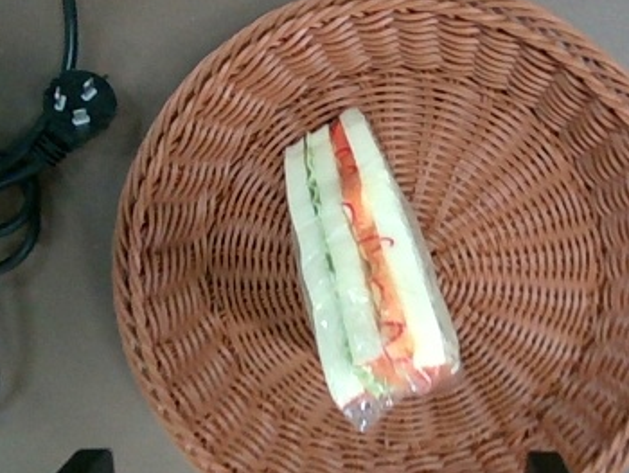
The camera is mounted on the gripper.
### If claim one is that the basket at (545, 180) is narrower than the triangular white-bread sandwich and claim two is that the basket at (545, 180) is wider than the triangular white-bread sandwich, which is mistaken, claim one or claim two?
claim one

### Which half of a non-mirrored copy of this photo contains the part of the basket at (545, 180), left or right?
right

### Suppose a robot must pull the basket at (545, 180), not push it, so it lines up with the image centre. Which side of the basket at (545, 180) should the gripper hold, right or left?
left

### Placing ten identical items end to end, which would make the shorter row: ten of the triangular white-bread sandwich or the basket at (545, 180)?
the triangular white-bread sandwich

